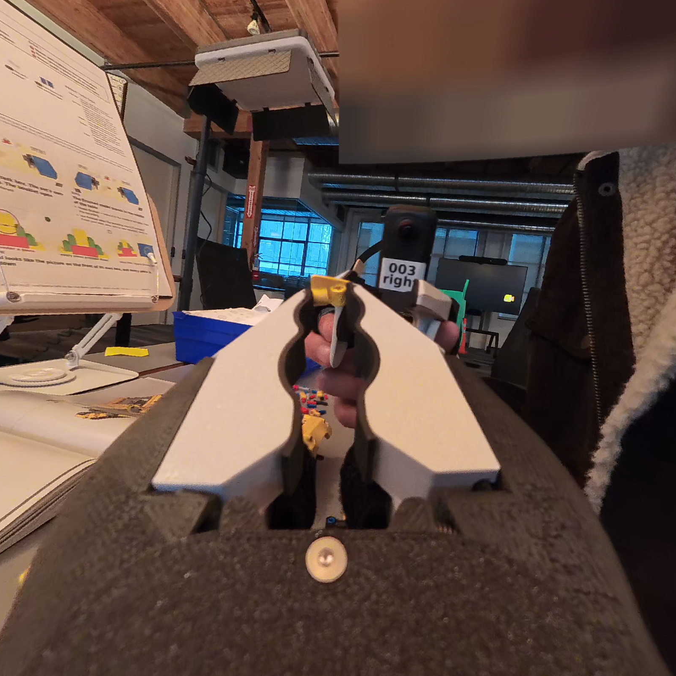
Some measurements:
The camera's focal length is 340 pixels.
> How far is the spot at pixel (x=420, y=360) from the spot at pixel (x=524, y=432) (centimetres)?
2.9 cm
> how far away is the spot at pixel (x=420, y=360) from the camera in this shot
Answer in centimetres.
9.4 cm
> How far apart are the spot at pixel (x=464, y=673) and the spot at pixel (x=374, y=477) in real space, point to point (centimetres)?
3.9 cm
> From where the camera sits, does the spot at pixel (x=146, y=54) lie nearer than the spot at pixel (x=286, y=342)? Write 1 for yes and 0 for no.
0
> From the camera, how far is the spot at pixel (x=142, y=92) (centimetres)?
409.0 cm
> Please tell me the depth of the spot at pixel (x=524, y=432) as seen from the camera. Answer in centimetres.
7.5 cm
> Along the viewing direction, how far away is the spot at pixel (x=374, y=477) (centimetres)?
8.0 cm
